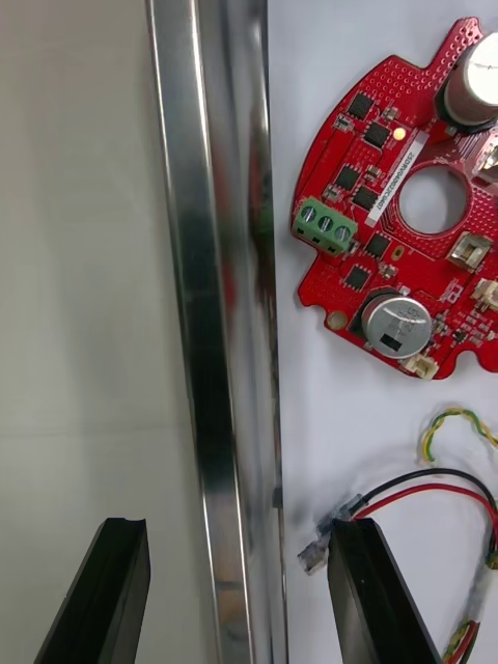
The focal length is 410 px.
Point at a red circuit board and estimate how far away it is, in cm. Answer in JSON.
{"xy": [405, 98], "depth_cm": 10.9}
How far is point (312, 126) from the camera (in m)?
0.11
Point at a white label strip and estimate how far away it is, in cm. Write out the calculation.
Position in the image: (420, 139)
Endpoints: (369, 225), (425, 132)
Span in the image = √((425 − 369)² + (225 − 132)²) = 109 px
True span ≈ 2.8 cm
Depth = focal length × true span ÷ span in the image = 410 × 2.8 ÷ 109 = 10.5 cm
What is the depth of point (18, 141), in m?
0.12
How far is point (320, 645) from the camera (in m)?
0.16
